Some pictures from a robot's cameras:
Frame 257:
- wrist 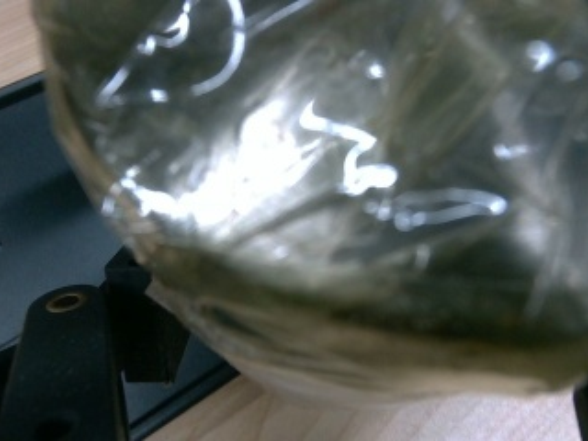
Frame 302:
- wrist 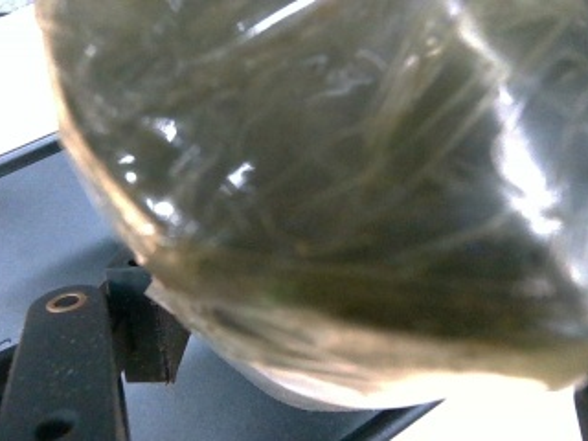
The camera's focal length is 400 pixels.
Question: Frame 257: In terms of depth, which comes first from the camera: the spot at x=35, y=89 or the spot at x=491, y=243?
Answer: spot at x=491, y=243

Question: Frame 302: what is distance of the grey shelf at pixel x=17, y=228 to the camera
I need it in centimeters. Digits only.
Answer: 19.0

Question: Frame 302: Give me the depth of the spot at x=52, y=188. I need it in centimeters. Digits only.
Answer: 20.0

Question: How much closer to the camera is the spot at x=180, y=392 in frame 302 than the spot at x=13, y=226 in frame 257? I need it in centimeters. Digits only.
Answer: 2.8

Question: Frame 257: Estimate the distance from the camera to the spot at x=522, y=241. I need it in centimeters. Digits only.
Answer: 11.3

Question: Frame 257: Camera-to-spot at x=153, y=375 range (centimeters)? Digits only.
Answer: 8.0

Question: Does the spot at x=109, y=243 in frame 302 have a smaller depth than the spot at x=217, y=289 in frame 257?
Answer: No

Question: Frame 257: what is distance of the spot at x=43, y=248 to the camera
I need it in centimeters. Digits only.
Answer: 17.9

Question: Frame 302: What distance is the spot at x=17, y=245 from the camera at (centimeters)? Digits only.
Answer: 18.6

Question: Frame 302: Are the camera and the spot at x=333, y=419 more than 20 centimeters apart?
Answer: No

